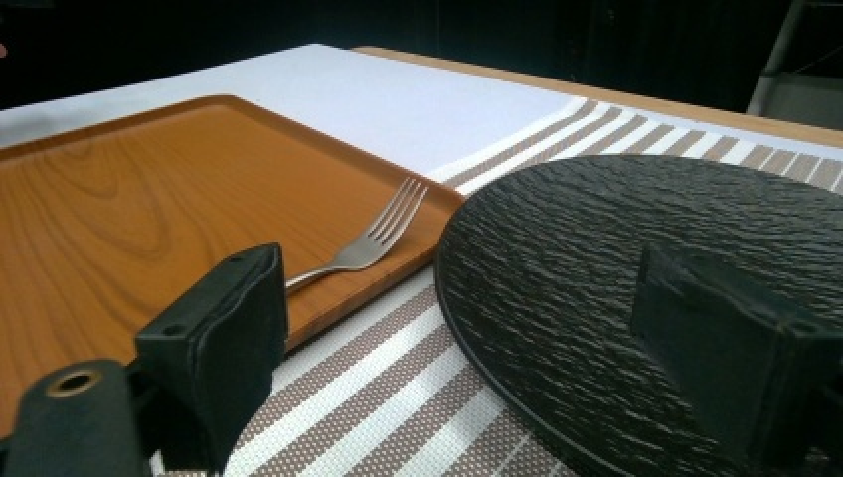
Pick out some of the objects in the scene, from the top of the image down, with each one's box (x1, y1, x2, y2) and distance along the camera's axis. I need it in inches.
- brown wooden tray: [0, 97, 463, 435]; 10.8 in
- striped placemat: [227, 99, 843, 477]; 6.5 in
- black round plate: [435, 157, 843, 475]; 7.7 in
- silver fork: [286, 179, 427, 294]; 9.2 in

